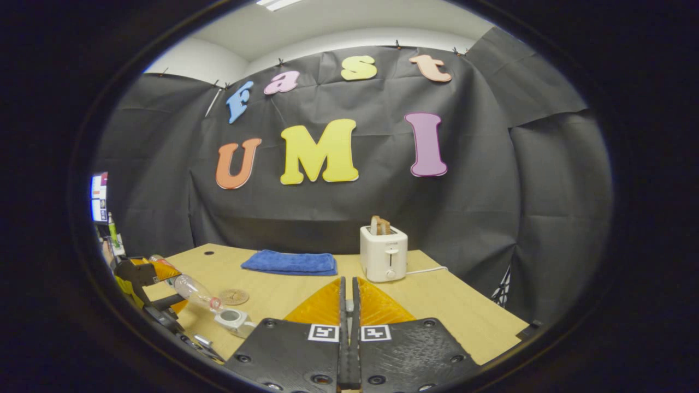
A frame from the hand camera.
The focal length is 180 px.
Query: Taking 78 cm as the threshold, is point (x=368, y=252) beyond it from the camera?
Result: no
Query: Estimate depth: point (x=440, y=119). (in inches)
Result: Around 23.2 in.
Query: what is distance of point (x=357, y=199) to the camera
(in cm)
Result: Its depth is about 69.7 cm.
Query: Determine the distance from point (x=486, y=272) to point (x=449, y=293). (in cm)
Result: Somewhere around 35.1 cm.
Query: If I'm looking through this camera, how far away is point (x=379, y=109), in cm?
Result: I'd say 68.9 cm.
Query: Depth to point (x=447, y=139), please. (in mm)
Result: Somewhere near 586 mm.
